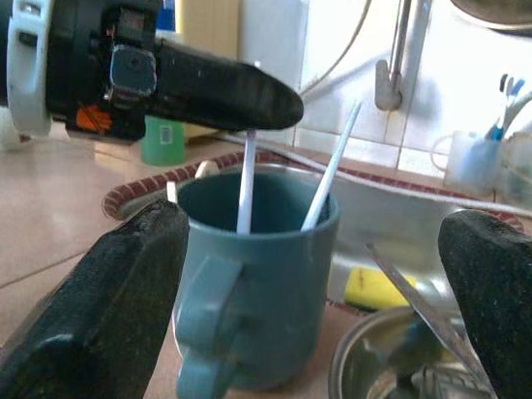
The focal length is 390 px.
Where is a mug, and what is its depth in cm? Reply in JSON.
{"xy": [254, 291], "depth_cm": 15.3}
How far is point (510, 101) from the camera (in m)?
0.472
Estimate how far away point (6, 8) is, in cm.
12.0
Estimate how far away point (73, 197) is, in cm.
40.9
